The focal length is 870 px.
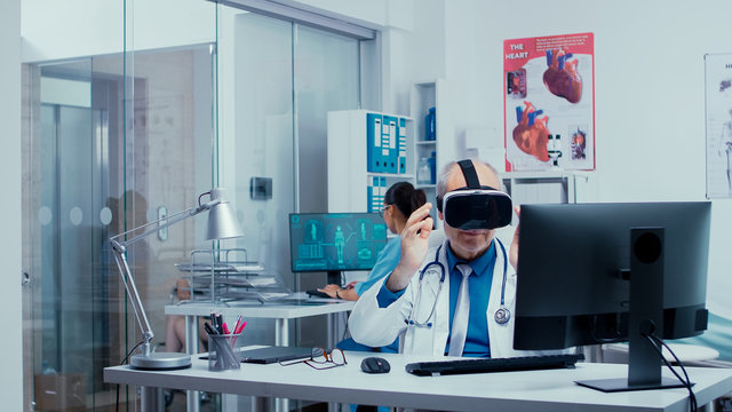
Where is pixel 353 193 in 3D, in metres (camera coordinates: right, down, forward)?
(-0.07, -0.07, 5.34)

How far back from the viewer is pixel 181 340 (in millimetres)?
4590

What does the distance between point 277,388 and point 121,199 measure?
2.41 meters

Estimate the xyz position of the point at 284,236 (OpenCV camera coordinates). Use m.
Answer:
(-0.51, 0.19, 5.38)

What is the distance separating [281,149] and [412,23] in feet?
4.73

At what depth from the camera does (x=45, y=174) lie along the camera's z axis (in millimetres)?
3941

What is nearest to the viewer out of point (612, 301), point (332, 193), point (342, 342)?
point (612, 301)

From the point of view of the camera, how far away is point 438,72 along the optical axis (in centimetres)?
593

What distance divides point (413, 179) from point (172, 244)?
1957 mm

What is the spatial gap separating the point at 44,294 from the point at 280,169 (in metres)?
1.82

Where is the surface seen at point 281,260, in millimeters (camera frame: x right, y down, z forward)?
(-518, 335, 5355)

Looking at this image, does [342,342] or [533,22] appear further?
[533,22]

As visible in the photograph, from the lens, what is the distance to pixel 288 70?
546cm

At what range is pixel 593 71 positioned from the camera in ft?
19.0

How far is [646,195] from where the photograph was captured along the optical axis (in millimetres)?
5535

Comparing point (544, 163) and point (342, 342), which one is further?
point (544, 163)

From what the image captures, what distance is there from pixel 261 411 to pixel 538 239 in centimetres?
89

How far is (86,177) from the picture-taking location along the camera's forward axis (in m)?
4.11

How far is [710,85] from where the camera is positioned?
212 inches

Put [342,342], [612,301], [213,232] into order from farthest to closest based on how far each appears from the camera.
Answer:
1. [342,342]
2. [213,232]
3. [612,301]

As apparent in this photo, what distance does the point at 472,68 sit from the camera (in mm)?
6176

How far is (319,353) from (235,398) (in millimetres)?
2700

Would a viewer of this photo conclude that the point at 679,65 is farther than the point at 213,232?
Yes
